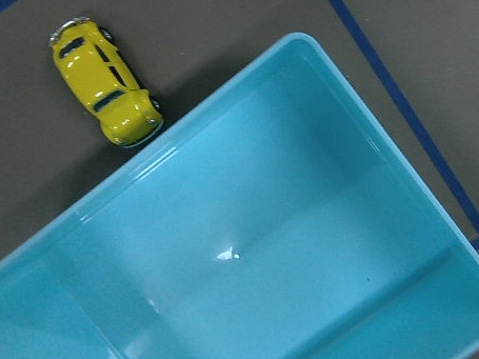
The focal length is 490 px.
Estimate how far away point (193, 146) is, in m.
0.407
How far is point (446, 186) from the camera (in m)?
0.403
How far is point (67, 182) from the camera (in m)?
0.417
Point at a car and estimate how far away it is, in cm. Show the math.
Pixel: (90, 63)
Edges: (79, 100), (127, 66)
Apparent size = sqrt((127 - 79)^2 + (100 - 66)^2) = 59 px
True size: about 4.4 cm
Distance = focal length * true size / apparent size = 490 * 4.4 / 59 = 36.5 cm
